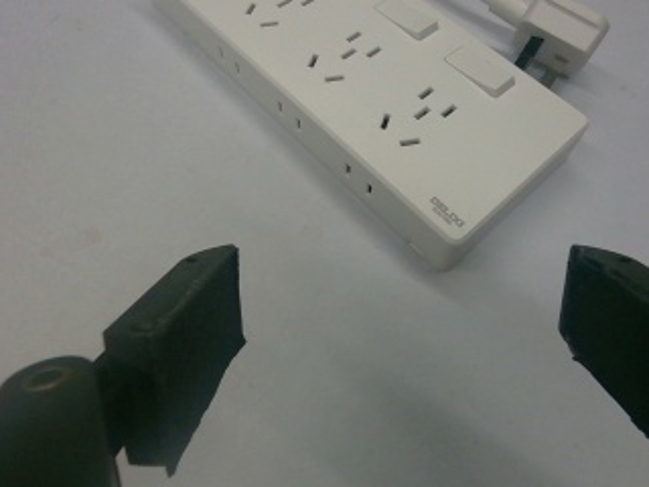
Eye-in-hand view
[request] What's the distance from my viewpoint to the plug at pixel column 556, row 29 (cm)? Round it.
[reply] 19
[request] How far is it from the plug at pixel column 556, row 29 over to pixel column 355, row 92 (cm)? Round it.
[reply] 9
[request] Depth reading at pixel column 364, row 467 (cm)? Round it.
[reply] 14
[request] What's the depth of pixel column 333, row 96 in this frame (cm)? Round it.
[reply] 18
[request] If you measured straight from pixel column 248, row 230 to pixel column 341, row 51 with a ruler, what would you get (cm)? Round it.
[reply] 9
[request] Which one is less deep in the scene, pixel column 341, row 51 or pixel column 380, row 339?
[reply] pixel column 380, row 339
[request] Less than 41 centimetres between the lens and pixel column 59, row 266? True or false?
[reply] True
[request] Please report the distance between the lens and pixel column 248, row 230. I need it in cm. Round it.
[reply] 18
